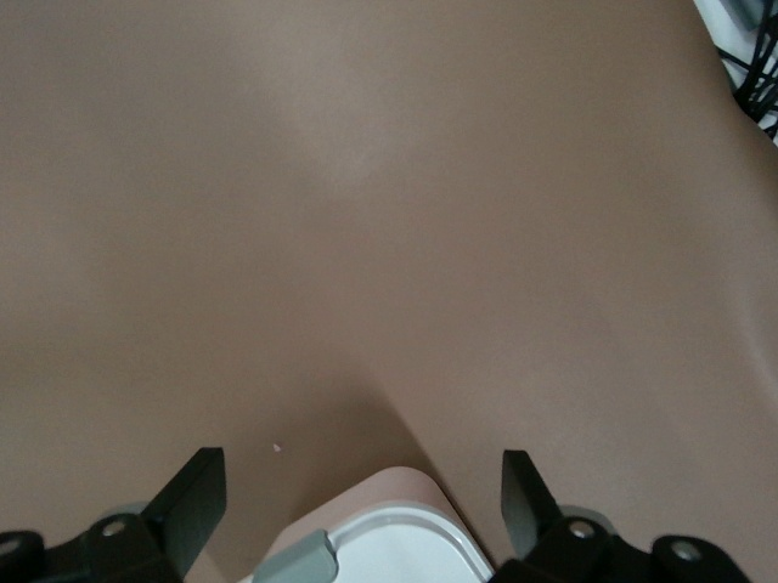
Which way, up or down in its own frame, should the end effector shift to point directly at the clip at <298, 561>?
Down.
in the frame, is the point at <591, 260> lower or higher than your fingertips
Higher.
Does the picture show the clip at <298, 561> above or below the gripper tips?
Below.
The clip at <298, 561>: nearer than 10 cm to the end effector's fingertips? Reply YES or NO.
NO.
